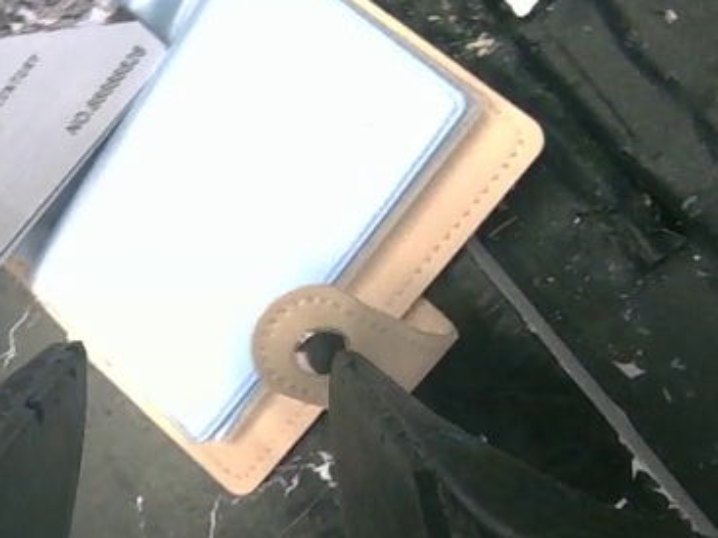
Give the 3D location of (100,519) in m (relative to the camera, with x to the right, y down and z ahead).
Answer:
(-0.066, 0.064, 0.208)

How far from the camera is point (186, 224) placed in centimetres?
18.2

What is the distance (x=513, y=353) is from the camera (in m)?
0.178

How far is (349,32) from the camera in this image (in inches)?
6.50

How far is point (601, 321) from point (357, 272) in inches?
1.97

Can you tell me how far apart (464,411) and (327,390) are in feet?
0.123

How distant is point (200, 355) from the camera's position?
0.185m

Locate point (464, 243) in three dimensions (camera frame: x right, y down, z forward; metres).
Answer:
(0.021, -0.005, 0.177)

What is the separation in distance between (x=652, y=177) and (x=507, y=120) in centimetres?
3.0

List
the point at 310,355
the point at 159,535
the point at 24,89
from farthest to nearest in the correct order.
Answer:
the point at 159,535 → the point at 24,89 → the point at 310,355

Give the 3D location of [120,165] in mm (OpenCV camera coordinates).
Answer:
(-54, -23, 186)

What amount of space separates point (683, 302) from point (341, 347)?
0.070 meters

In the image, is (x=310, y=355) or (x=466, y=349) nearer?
(x=310, y=355)

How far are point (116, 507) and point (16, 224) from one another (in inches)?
3.02

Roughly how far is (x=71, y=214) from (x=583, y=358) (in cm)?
11.7

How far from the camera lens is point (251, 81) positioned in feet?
0.567

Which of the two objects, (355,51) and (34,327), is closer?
(355,51)

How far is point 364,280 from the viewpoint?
175 mm

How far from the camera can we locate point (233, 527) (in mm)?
198

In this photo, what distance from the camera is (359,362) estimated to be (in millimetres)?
135

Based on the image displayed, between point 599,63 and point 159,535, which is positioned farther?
point 159,535

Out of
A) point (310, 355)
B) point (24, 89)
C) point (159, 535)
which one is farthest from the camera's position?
point (159, 535)

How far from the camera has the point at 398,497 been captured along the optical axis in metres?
0.096
